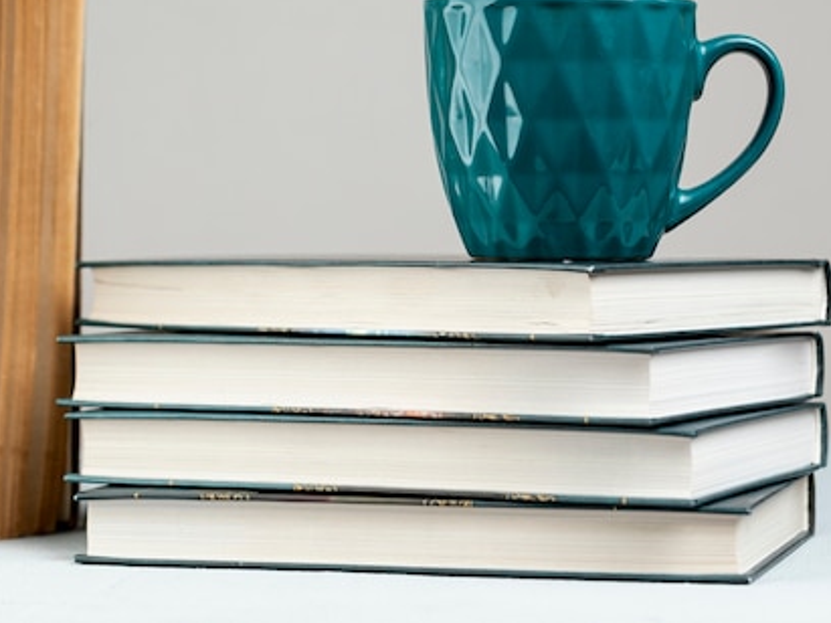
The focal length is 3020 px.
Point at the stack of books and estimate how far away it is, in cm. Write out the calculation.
Pixel: (449, 417)
Opposite edges: (73, 411), (825, 423)
Size in the image = sqrt((825 - 73)**2 + (423 - 411)**2) = 752 px
Physical size ~ 23.8 cm
Depth = focal length * physical size / size in the image = 3020 * 23.8 / 752 = 95.6 cm
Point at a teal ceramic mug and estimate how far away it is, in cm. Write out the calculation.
Pixel: (575, 120)
Opposite edges: (433, 120), (777, 120)
Size in the image = 777 - 433 = 344 px
Physical size ~ 11.0 cm
Depth = focal length * physical size / size in the image = 3020 * 11.0 / 344 = 96.6 cm
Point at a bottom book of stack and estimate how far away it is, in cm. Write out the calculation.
Pixel: (449, 530)
Opposite edges: (91, 524), (807, 537)
Size in the image = sqrt((807 - 91)**2 + (537 - 524)**2) = 716 px
Physical size ~ 22.5 cm
Depth = focal length * physical size / size in the image = 3020 * 22.5 / 716 = 94.9 cm
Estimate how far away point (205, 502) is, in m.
0.96
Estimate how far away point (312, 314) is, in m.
0.96
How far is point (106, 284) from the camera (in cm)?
100.9
